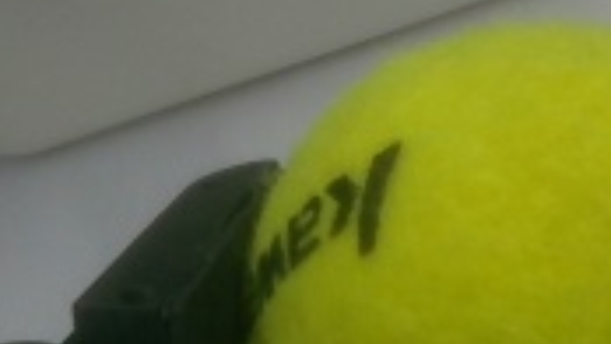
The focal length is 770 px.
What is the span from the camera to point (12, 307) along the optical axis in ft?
0.710

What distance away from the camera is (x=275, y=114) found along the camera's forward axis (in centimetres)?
25.5

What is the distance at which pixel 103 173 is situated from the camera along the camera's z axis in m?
0.244

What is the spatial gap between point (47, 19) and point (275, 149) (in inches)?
2.85

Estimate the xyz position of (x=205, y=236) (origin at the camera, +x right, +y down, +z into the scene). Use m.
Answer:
(-0.009, 0.006, 0.080)

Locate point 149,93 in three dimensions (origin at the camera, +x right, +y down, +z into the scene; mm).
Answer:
(-46, -24, 246)

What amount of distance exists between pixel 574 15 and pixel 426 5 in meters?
0.058

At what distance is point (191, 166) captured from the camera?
243 millimetres

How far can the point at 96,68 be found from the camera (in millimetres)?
232

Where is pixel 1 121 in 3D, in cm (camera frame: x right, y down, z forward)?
(-8.3, -1.5, 23.5)

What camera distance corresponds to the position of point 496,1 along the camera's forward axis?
285mm

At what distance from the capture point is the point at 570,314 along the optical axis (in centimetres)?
5.0

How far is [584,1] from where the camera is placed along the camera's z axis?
0.281m

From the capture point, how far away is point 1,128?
236 mm
